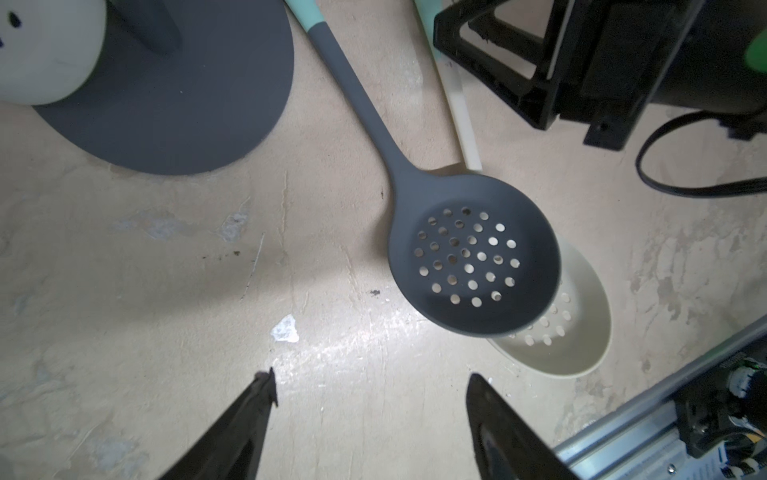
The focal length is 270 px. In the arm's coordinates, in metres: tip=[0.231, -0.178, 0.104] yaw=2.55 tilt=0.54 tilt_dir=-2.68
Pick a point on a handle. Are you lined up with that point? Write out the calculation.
Handle: pixel (400, 165)
Where the gripper would land: (333, 313)
Error right in the picture ≈ 0.044 m
Error up in the picture ≈ 0.092 m
Picture right, in the arm's axes = (cos(yaw), sin(yaw)) = (cos(2.55), sin(2.55)) = (-0.830, 0.558)
Picture up, in the arm's axes = (-sin(yaw), cos(yaw)) = (-0.558, -0.830)
Move = error right * picture right + error up * picture up = 0.044 * (-0.830, 0.558) + 0.092 * (-0.558, -0.830) = (-0.088, -0.052) m
Goal = tip + move = (0.231, -0.178) + (-0.088, -0.052) = (0.143, -0.230) m
Distance to move = sqrt((-0.088)^2 + (-0.052)^2) = 0.102 m
Lined up (within 0.02 m)? 0.102 >= 0.02, so no
